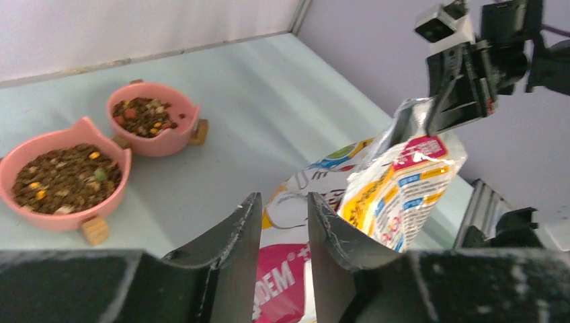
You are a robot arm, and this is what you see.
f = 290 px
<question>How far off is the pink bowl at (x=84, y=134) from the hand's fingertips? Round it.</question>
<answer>36 cm</answer>
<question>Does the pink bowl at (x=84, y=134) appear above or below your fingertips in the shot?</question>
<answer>above</answer>
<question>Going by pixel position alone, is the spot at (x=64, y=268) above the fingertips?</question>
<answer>no</answer>
